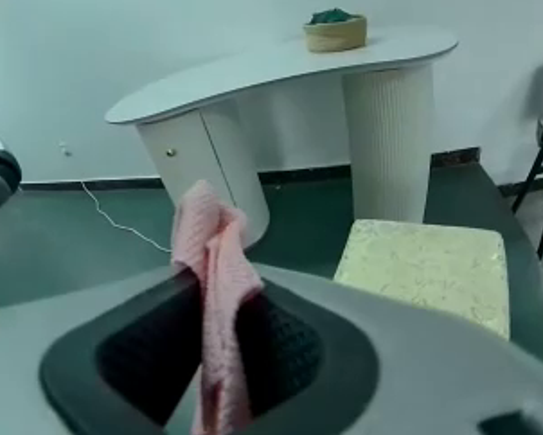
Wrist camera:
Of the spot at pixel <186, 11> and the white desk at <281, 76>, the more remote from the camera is the spot at pixel <186, 11>.
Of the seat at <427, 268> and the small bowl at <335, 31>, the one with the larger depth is the small bowl.
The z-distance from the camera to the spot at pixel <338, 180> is 151.4 centimetres.
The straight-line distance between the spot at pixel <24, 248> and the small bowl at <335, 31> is 226.9 centimetres.
